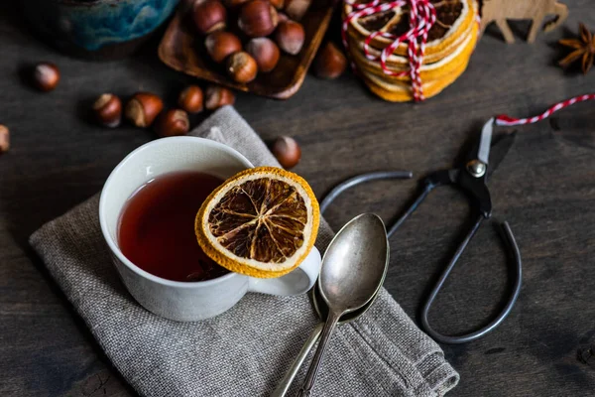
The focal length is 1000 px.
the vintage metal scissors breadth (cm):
11.1
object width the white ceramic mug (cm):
8.8
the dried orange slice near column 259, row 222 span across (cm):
6.0
